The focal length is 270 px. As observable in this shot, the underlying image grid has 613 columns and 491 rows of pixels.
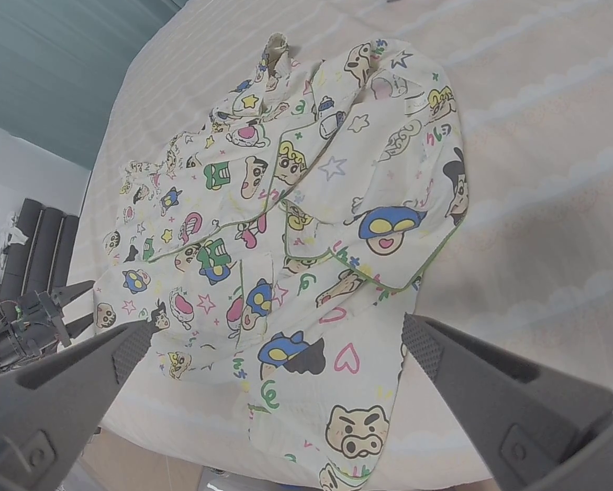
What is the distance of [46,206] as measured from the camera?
4.943 feet

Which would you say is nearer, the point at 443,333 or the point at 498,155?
the point at 443,333

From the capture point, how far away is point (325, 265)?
0.222 metres

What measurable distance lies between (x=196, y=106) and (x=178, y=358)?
435 mm

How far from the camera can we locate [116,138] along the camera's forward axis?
27.08 inches

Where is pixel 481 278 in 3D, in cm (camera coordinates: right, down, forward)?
(12.5, 2.8, 18.2)

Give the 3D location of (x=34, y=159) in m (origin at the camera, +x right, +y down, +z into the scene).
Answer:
(-2.155, -0.575, 1.419)

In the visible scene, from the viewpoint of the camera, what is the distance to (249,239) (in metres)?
0.286

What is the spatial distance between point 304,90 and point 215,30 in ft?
1.601

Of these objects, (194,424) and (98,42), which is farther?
(98,42)

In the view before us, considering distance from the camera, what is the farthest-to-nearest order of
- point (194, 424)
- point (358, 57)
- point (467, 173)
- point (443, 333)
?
1. point (194, 424)
2. point (358, 57)
3. point (467, 173)
4. point (443, 333)

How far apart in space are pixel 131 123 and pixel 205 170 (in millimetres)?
545

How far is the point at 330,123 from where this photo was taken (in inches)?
9.99

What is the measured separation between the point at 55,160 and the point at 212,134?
2334mm

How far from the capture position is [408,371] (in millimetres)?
192

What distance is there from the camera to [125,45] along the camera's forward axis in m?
1.054

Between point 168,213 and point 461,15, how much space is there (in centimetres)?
48.1

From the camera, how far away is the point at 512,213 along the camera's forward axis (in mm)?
177

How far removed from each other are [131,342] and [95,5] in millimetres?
1750

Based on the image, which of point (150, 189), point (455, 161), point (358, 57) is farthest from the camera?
point (150, 189)

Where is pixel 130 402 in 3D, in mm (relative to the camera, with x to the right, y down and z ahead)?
(-252, 250, 339)

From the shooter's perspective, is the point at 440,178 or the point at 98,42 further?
the point at 98,42

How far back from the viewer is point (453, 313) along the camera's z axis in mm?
187
